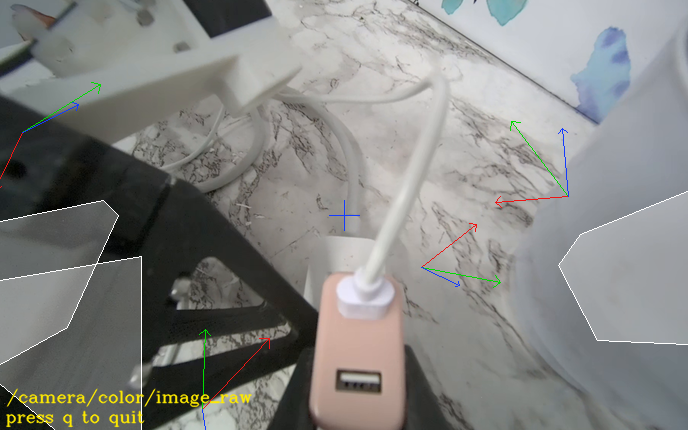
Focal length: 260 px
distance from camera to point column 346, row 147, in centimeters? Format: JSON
{"result_cm": 20.7}
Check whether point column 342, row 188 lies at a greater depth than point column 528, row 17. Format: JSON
{"result": false}
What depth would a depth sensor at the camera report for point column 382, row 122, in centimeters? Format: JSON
{"result_cm": 21.9}
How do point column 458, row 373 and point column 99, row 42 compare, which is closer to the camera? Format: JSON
{"result": "point column 99, row 42"}
